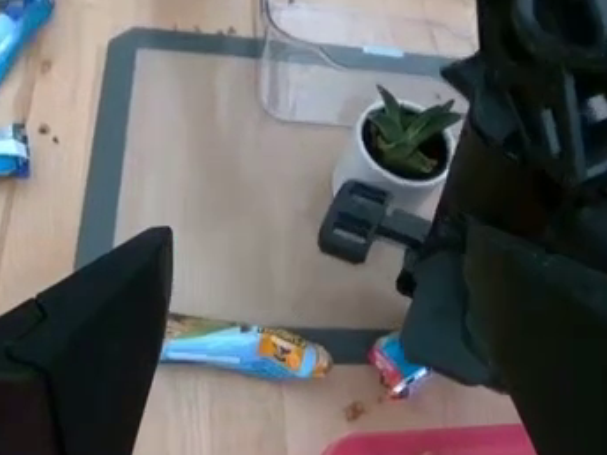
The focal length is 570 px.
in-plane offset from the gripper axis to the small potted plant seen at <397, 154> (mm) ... right 83 / down 88
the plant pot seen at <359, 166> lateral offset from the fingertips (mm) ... right 56
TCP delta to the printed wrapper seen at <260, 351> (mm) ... left 14 / down 188 / forward 196
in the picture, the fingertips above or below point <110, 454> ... above
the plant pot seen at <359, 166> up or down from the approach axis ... down
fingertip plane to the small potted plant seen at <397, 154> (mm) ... 283
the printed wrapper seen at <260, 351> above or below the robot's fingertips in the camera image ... below
